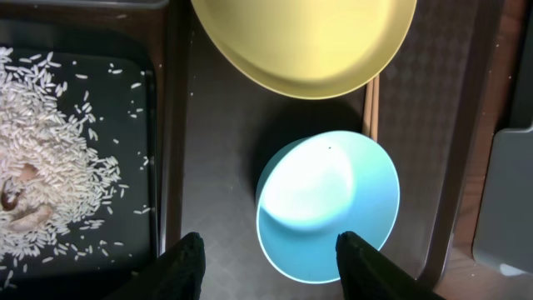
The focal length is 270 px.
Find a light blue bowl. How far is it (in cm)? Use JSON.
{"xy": [328, 186], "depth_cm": 25.0}
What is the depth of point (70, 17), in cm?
17.1
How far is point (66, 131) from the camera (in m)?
0.18
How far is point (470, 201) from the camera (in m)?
0.32
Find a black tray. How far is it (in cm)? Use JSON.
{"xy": [93, 275], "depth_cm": 20.3}
